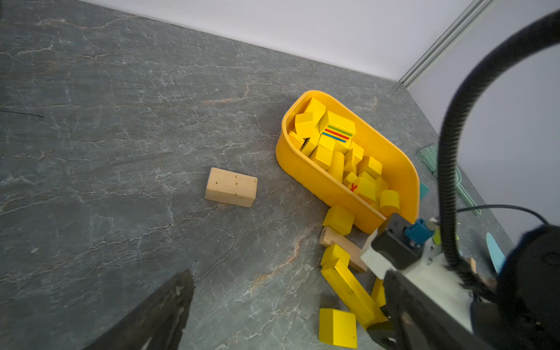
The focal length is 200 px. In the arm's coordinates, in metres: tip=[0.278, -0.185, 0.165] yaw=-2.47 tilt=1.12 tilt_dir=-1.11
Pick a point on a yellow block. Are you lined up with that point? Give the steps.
Yellow block: at (337, 322)
Going straight down, the gripper lands at: (227, 302)
Offset right in the image ≈ 0.115 m
Offset up in the image ≈ -0.017 m
Image right, in the arm's axes = (cos(yaw), sin(yaw)) = (cos(-2.47), sin(-2.47)) = (-0.783, -0.622)
Image up, in the arm's axes = (-sin(yaw), cos(yaw)) = (0.622, -0.783)
Move = offset right × image right + offset up × image up = 0.115 × (-0.783, -0.622) + (-0.017) × (0.622, -0.783) = (-0.101, -0.058) m
Goal = tip + move = (0.278, -0.185) + (-0.101, -0.058) = (0.177, -0.243) m
Length of the move = √((-0.101)² + (-0.058)²) = 0.116 m
Lined up (within 0.02 m)? 0.116 ≥ 0.02, so no
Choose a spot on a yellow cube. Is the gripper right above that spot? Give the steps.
Yellow cube: at (321, 156)
Going straight down, the gripper lands at: (227, 302)
Offset right in the image ≈ 0.118 m
Offset up in the image ≈ 0.192 m
Image right, in the arm's axes = (cos(yaw), sin(yaw)) = (cos(-2.47), sin(-2.47)) = (-0.783, -0.622)
Image up, in the arm's axes = (-sin(yaw), cos(yaw)) = (0.622, -0.783)
Move = offset right × image right + offset up × image up = 0.118 × (-0.783, -0.622) + 0.192 × (0.622, -0.783) = (0.027, -0.224) m
Goal = tip + move = (0.278, -0.185) + (0.027, -0.224) = (0.305, -0.409) m
Length of the move = √(0.027² + (-0.224)²) = 0.226 m
Lined up (within 0.02 m)? 0.226 ≥ 0.02, so no
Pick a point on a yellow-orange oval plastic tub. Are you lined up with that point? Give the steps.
Yellow-orange oval plastic tub: at (399, 173)
Going straight down, the gripper lands at: (227, 302)
Offset right in the image ≈ 0.279 m
Offset up in the image ≈ 0.193 m
Image right, in the arm's axes = (cos(yaw), sin(yaw)) = (cos(-2.47), sin(-2.47)) = (-0.783, -0.622)
Image up, in the arm's axes = (-sin(yaw), cos(yaw)) = (0.622, -0.783)
Move = offset right × image right + offset up × image up = 0.279 × (-0.783, -0.622) + 0.193 × (0.622, -0.783) = (-0.098, -0.325) m
Goal = tip + move = (0.278, -0.185) + (-0.098, -0.325) = (0.180, -0.510) m
Length of the move = √((-0.098)² + (-0.325)²) = 0.339 m
Lined up (within 0.02 m)? 0.339 ≥ 0.02, so no
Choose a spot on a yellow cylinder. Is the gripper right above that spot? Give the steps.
Yellow cylinder: at (339, 156)
Going straight down, the gripper lands at: (227, 302)
Offset right in the image ≈ 0.154 m
Offset up in the image ≈ 0.201 m
Image right, in the arm's axes = (cos(yaw), sin(yaw)) = (cos(-2.47), sin(-2.47)) = (-0.783, -0.622)
Image up, in the arm's axes = (-sin(yaw), cos(yaw)) = (0.622, -0.783)
Move = offset right × image right + offset up × image up = 0.154 × (-0.783, -0.622) + 0.201 × (0.622, -0.783) = (0.004, -0.253) m
Goal = tip + move = (0.278, -0.185) + (0.004, -0.253) = (0.282, -0.438) m
Length of the move = √(0.004² + (-0.253)²) = 0.253 m
Lined up (within 0.02 m)? 0.253 ≥ 0.02, so no
